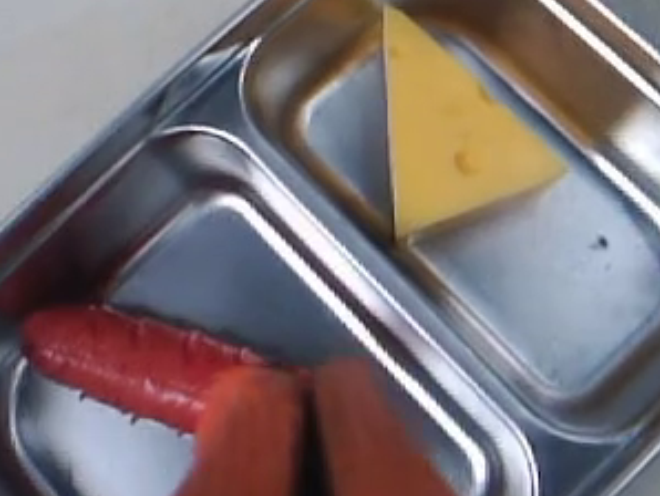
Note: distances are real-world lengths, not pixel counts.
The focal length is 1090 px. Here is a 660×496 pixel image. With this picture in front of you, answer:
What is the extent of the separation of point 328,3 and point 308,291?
0.283ft

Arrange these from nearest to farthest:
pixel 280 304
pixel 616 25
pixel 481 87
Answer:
1. pixel 616 25
2. pixel 481 87
3. pixel 280 304

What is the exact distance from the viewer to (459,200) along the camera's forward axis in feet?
0.97

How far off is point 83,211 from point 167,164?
0.03 m

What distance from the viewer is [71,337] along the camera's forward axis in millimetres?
306

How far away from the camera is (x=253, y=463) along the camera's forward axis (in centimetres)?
9.4

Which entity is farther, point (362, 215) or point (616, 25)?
point (362, 215)

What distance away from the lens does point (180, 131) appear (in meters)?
0.29

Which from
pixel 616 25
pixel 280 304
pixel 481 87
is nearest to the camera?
pixel 616 25

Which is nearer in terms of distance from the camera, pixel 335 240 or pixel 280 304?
pixel 335 240

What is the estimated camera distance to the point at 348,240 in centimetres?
28.3

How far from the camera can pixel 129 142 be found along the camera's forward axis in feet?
0.93

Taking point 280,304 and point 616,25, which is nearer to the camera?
point 616,25

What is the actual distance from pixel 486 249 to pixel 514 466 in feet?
0.21

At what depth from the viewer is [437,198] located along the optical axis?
0.30 metres

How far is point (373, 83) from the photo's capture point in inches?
13.10

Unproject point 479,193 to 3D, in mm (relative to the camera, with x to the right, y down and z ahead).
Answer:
(40, -15, 296)

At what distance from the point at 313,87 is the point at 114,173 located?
0.07 m

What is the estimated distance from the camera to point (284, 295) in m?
0.33

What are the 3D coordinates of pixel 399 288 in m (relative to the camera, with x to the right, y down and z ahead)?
(0.018, 0.010, 0.281)

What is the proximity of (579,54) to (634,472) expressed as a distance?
0.358 ft

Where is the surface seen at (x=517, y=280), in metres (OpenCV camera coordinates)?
(0.055, 0.009, 0.323)

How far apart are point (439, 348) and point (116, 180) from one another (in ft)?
0.32
